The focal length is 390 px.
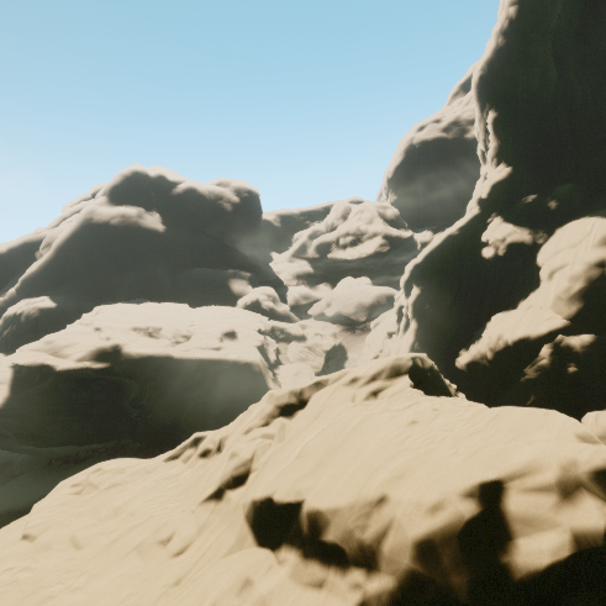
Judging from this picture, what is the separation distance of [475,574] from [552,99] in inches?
1637

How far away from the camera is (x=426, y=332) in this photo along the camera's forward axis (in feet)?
128

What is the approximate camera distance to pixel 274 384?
4376 centimetres

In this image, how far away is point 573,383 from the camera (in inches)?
1017

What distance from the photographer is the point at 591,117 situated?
114 ft

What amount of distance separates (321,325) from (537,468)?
59.2 meters

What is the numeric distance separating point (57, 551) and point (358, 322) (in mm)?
64240

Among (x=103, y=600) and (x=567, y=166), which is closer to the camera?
(x=103, y=600)

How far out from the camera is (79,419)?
133 feet

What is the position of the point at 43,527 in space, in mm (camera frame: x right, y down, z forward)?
(-8868, 7793, 13915)

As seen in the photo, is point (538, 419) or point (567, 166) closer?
point (538, 419)

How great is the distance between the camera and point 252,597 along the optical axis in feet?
29.9

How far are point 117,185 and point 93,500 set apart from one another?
80.4 meters

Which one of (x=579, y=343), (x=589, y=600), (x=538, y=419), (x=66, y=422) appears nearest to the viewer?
(x=589, y=600)

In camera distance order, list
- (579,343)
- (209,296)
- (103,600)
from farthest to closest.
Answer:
(209,296), (579,343), (103,600)

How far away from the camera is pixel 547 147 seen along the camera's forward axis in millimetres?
36348

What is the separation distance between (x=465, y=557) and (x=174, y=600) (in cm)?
798

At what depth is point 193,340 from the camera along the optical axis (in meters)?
45.6

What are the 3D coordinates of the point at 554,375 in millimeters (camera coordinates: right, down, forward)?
(17805, 5196, 26343)

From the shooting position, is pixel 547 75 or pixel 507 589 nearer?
pixel 507 589

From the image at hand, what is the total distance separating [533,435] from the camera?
7.70 m

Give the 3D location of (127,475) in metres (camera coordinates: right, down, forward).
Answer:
(-6.96, 6.98, 16.03)

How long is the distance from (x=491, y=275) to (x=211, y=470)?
3195 cm
